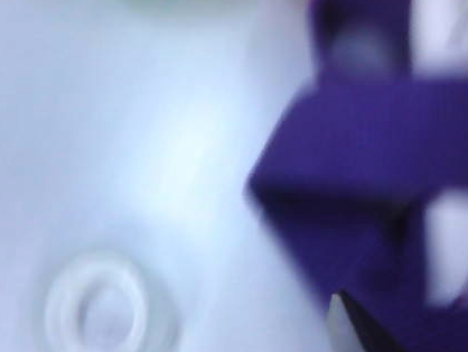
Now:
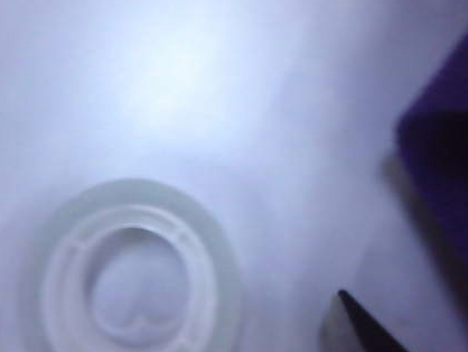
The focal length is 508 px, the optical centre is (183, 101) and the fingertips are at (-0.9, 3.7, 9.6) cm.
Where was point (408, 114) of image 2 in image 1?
[252, 178]
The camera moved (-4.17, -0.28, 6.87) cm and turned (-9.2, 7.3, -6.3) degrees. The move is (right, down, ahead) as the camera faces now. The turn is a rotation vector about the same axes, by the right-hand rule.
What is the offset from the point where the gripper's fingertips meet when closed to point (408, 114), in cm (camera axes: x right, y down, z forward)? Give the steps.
In image 1: (252, 178)
Lens distortion: small
Without the rotation = (252, 178) rotated by (9.2, -7.3, 6.3) degrees = (182, 99)
Parallax in x = 182 − 408 = -226 px
Pixels from centre = 182 − 183 = -1 px
Depth = (focal length × move right − pixels from centre × move ahead) / parallax = (508 × (-4.17) − (-1) × 6.87) / (-226) = (-2118.36 − (-6.87)) / (-226) = -2111.49 / (-226) = 9.3 cm
Right of the camera = (x − centre x) × depth / focal length = (408 − 183) × 9.3 / 508 = 4.1 cm
Down from the camera = (y − centre y) × depth / focal length = (114 − 101) × 9.3 / 508 = 0.2 cm
Offset = (right, down, depth) − fingertips = (4.1, 0.2, 9.3) − (-0.9, 3.7, 9.6) = (5.0, -3.5, -0.3) cm
Between the fingers? no
